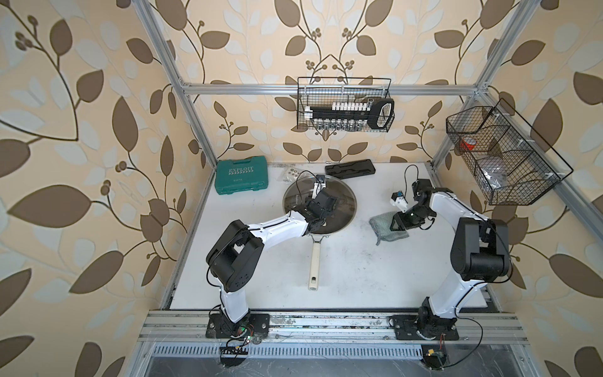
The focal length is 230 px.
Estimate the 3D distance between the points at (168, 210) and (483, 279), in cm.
101.8
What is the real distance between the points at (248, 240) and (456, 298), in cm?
52.6
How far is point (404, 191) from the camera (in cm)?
88.7
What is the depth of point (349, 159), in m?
1.229
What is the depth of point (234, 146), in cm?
118.6
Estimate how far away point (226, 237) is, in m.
0.502
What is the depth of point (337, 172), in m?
1.172
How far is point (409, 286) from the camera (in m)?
0.840
